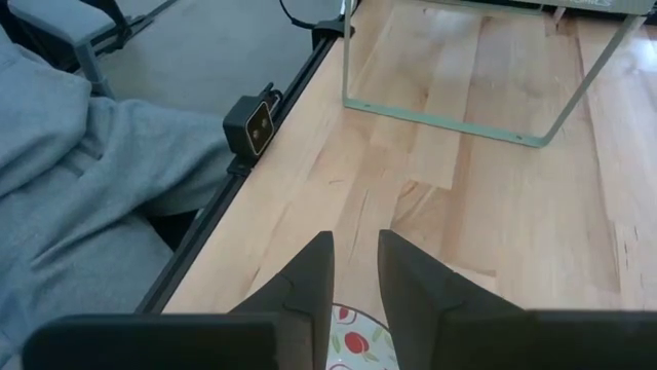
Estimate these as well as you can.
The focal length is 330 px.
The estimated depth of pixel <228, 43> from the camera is 2141 millimeters.
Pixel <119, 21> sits 2224 millimeters from the camera.
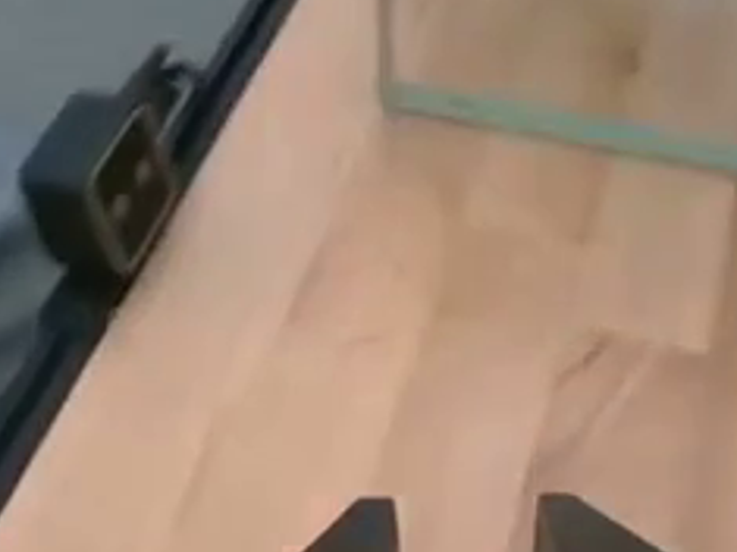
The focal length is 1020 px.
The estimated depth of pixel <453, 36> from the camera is 446 millimeters.
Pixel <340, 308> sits 355 millimeters from the camera.
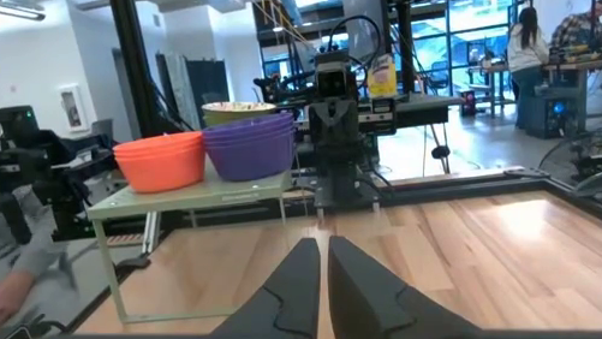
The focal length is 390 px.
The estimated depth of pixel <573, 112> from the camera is 4268 millimeters.
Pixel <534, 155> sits 3539 millimeters from the camera.
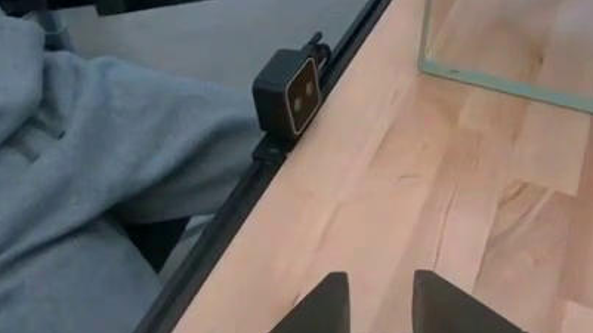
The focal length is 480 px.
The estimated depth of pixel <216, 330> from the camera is 274 millimeters.
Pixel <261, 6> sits 2113 millimeters from the camera.
